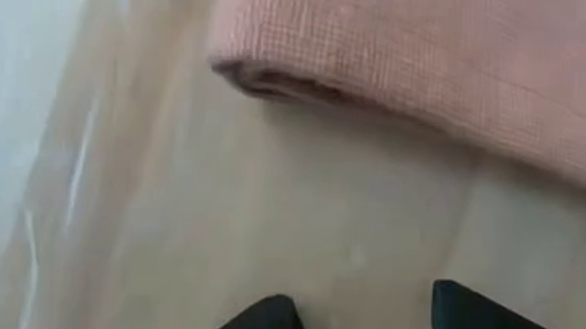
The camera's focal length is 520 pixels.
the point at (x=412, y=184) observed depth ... 10.5 centimeters
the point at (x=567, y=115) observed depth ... 10.6 centimeters
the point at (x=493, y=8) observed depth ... 10.6 centimeters
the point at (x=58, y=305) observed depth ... 9.9 centimeters
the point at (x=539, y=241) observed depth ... 10.7 centimeters
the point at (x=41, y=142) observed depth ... 10.0 centimeters
